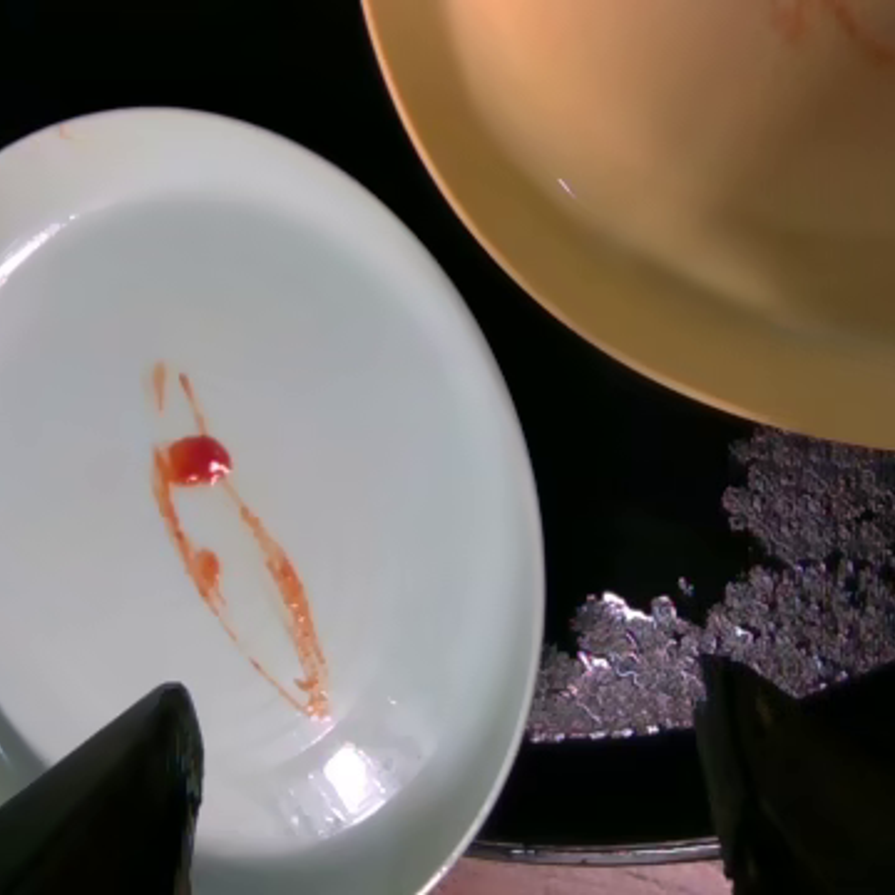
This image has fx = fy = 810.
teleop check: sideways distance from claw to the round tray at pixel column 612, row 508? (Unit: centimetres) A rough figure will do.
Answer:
right by 4
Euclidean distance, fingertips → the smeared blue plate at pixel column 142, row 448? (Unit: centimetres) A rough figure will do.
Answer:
12
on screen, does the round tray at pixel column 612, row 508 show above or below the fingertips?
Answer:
above
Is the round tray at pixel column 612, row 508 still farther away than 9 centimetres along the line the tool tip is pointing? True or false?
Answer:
false
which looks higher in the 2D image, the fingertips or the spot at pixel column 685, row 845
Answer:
the fingertips
